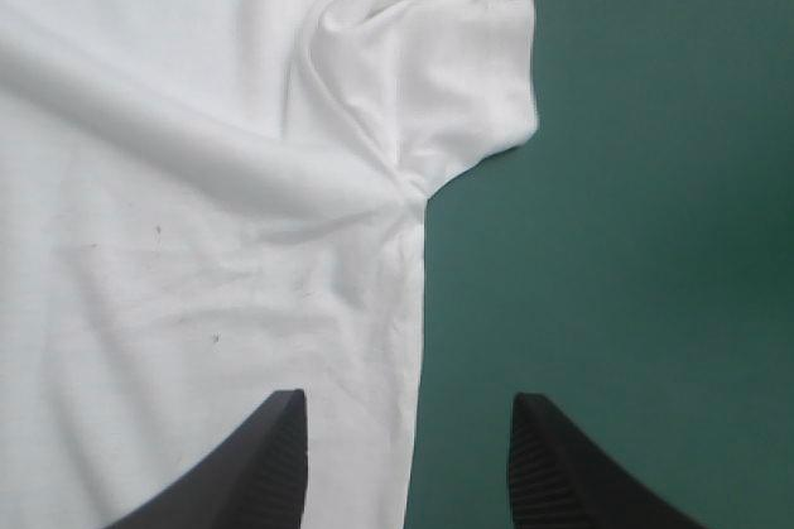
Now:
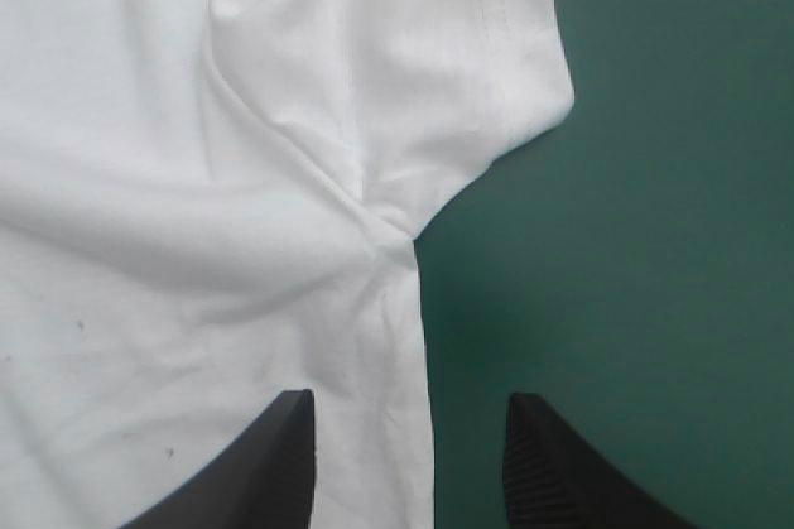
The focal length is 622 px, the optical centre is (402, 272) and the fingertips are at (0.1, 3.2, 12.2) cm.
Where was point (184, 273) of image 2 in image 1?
[252, 200]
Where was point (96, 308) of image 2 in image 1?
[174, 218]
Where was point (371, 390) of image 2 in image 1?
[382, 305]
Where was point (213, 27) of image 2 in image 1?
[320, 35]
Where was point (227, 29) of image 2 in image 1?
[332, 38]
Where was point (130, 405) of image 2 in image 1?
[189, 297]
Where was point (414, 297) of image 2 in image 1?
[420, 241]
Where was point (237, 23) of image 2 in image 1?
[336, 36]
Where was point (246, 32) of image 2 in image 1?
[340, 43]
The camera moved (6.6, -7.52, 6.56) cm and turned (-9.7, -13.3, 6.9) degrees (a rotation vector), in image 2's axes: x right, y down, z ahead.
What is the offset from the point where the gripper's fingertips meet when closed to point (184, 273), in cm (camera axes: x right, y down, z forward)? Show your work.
In image 1: (252, 200)
Lens distortion: small
Without the rotation = (252, 200) rotated by (9.7, 13.3, -6.9) degrees = (383, 104)
Disparity in x = 383 − 184 = 199 px
Pixels from centre = 383 − 402 = -19 px
Depth = (focal length × move right − pixels from centre × move ahead) / disparity = (622 × 6.6 − (-19) × 6.56) / 199 = (4105.2 − (-124.64)) / 199 = 4229.84 / 199 = 21.3 cm
Right of the camera = (x − centre x) × depth / focal length = (184 − 402) × 21.3 / 622 = -7.5 cm
Down from the camera = (y − centre y) × depth / focal length = (273 − 272) × 21.3 / 622 = 0.0 cm
From the fingertips = (right, down, depth) − fingertips = (-7.5, 0.0, 21.3) − (0.1, 3.2, 12.2) = (-7.6, -3.2, 9.1) cm
Is that point where the fingertips would close? no
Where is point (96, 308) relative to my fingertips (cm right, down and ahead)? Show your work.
In image 1: (174, 218)
Lens distortion: small
Without the rotation = (174, 218) rotated by (9.7, 13.3, -6.9) degrees = (313, 134)
Disparity in x = 313 − 96 = 217 px
Pixels from centre = 313 − 402 = -89 px
Depth = (focal length × move right − pixels from centre × move ahead) / disparity = (622 × 6.6 − (-89) × 6.56) / 217 = (4105.2 − (-583.84)) / 217 = 4689.04 / 217 = 21.6 cm
Right of the camera = (x − centre x) × depth / focal length = (96 − 402) × 21.6 / 622 = -10.6 cm
Down from the camera = (y − centre y) × depth / focal length = (308 − 272) × 21.6 / 622 = 1.3 cm
From the fingertips = (right, down, depth) − fingertips = (-10.6, 1.3, 21.6) − (0.1, 3.2, 12.2) = (-10.7, -1.9, 9.4) cm
Is that point where the fingertips would close? no
